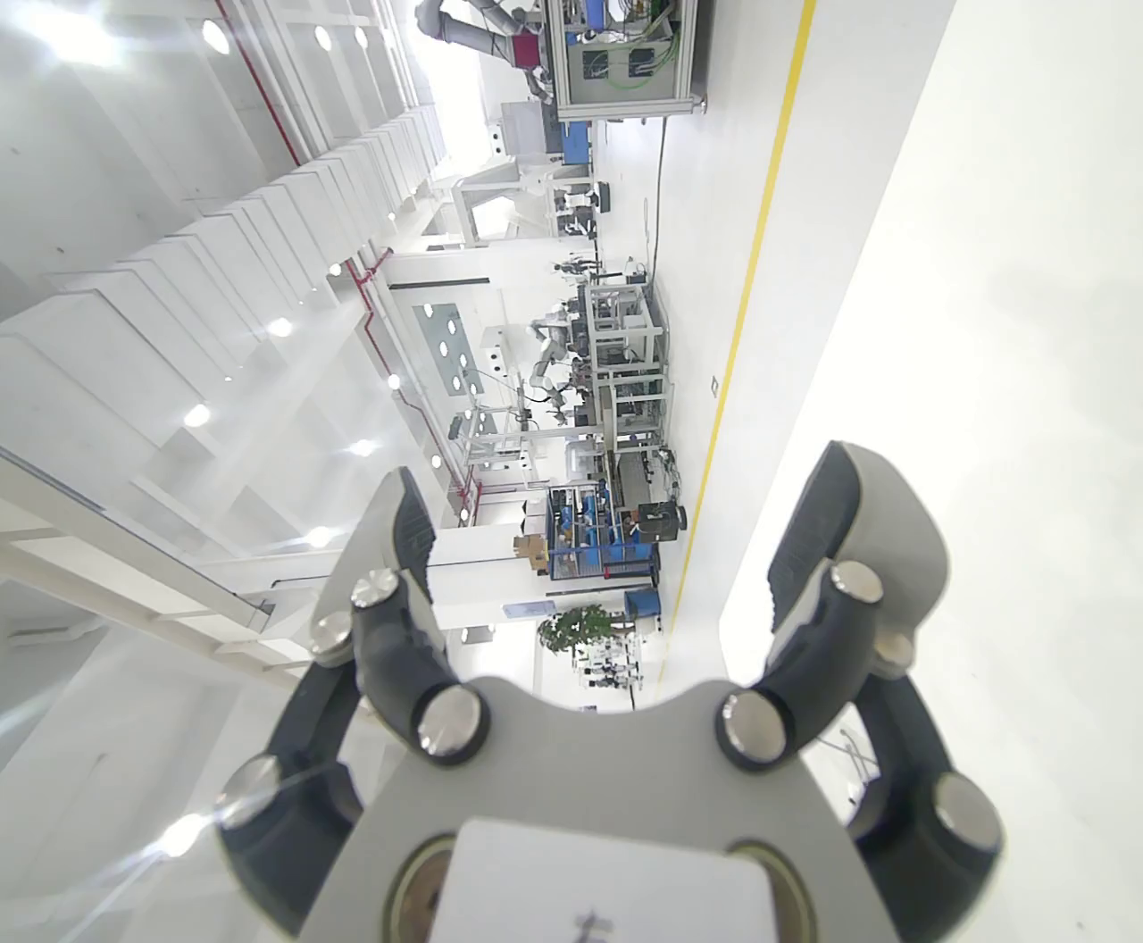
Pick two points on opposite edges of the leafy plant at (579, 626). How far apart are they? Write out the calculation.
Actual size: about 111.0 cm
Opposite edges: (540, 639), (610, 616)
Apparent size = sqrt((610 - 540)^2 + (639 - 616)^2) = 74 px
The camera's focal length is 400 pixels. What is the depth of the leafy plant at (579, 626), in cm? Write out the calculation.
Distance = focal length * actual size / apparent size = 400 * 111.0 / 74 = 600.0 cm
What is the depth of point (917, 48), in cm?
100.5
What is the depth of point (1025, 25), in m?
0.182
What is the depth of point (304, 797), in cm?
6.2
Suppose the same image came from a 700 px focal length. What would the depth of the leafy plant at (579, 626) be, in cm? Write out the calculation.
Distance = focal length * actual size / apparent size = 700 * 111.0 / 74 = 1050.0 cm
